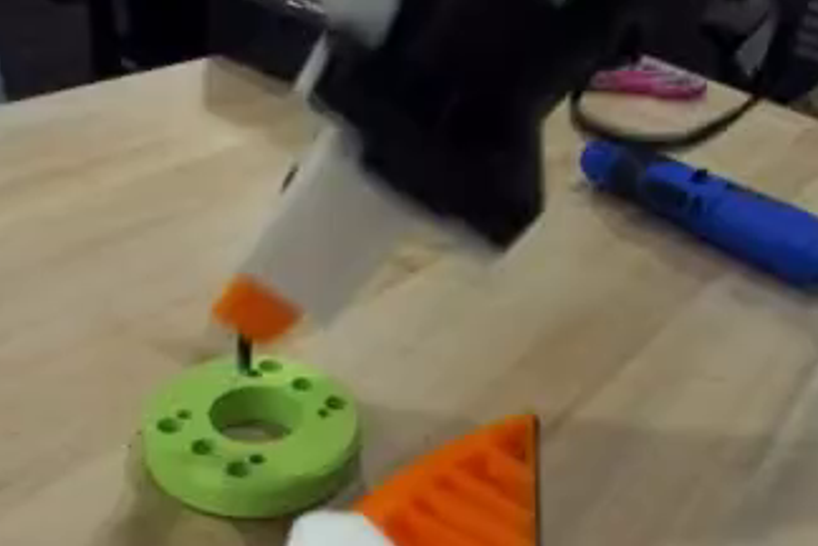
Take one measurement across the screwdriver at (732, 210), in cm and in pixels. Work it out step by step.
Physical size ≈ 4.4 cm
Endpoints: (716, 246), (744, 187)
Size in the image = sqrt((744 - 716)^2 + (246 - 187)^2) = 65 px
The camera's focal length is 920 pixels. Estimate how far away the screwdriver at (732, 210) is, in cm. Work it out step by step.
Depth = focal length * physical size / size in the image = 920 * 4.4 / 65 = 62.3 cm
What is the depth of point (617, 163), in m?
0.66
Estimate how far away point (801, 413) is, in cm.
50.8
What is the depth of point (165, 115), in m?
0.65
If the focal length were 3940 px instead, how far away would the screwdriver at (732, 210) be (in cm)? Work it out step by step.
Depth = focal length * physical size / size in the image = 3940 * 4.4 / 65 = 266.7 cm
